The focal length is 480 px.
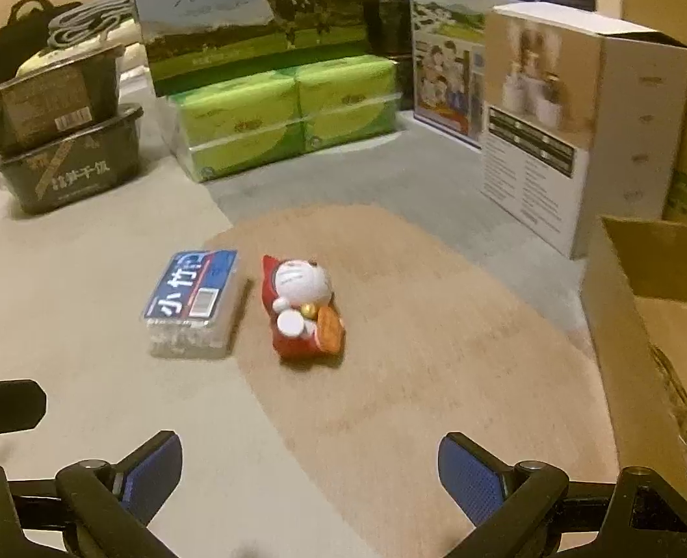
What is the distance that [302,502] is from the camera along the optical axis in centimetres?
21.3

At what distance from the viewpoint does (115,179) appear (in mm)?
537

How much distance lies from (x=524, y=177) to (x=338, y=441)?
27.0 centimetres

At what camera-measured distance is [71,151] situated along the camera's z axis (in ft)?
1.578

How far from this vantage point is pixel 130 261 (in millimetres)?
397

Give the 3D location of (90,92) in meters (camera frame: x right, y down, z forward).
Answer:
(-0.283, -0.221, 0.474)

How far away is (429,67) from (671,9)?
31.8cm

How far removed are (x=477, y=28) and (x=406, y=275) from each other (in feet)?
1.008

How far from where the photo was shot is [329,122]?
54.2 centimetres

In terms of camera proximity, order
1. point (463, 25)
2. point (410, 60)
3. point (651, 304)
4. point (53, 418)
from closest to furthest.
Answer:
point (53, 418) → point (651, 304) → point (463, 25) → point (410, 60)

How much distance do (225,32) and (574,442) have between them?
0.515 m

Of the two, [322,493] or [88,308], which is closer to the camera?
[322,493]

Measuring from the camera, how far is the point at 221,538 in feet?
0.649

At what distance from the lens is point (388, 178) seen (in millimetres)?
485

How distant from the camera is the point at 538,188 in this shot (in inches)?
14.60

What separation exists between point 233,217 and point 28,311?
204 mm

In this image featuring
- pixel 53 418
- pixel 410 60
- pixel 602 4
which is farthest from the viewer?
pixel 410 60

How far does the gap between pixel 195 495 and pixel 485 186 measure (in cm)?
36.6

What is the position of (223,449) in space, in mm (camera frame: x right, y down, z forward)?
(-63, 89, 240)

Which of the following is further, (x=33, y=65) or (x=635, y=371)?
(x=33, y=65)

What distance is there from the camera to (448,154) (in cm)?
52.9

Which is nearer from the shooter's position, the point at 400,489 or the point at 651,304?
the point at 400,489

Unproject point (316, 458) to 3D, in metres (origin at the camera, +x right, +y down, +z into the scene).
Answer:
(-0.013, 0.091, 0.234)
